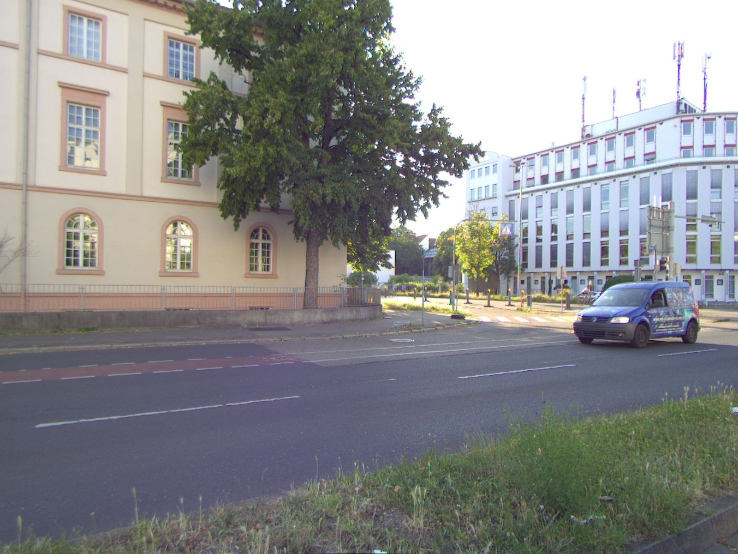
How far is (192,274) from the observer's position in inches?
763

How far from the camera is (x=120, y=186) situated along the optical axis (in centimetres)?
1804

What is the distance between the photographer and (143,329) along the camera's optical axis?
45.8ft

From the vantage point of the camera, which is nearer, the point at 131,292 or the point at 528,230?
the point at 131,292

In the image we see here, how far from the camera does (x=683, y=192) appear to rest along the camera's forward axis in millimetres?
53579

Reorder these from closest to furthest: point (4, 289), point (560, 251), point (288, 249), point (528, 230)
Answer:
point (4, 289)
point (288, 249)
point (560, 251)
point (528, 230)

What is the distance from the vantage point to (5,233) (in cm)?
1617

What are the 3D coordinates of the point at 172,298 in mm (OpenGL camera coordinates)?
(-8239, -845, -18945)

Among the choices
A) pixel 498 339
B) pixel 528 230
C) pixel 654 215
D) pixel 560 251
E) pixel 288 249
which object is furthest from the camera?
pixel 528 230

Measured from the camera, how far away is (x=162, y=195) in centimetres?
1879

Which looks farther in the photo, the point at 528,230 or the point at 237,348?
the point at 528,230

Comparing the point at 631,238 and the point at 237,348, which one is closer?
the point at 237,348

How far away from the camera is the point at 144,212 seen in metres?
18.5

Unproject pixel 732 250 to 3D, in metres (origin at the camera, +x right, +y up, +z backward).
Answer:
(41.64, 2.86, -52.72)

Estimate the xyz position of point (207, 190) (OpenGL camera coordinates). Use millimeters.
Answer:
(-7056, 3601, -19776)

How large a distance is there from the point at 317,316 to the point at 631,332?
1070 centimetres

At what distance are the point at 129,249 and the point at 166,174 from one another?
3410 millimetres

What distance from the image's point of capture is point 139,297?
60.0ft

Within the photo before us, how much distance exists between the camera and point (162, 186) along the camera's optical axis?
18.8 metres

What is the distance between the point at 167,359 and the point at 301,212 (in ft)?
24.4

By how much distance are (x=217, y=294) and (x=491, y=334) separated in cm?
1173

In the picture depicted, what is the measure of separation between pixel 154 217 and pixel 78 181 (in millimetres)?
2909

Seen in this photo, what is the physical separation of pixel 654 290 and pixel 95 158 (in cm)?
2011
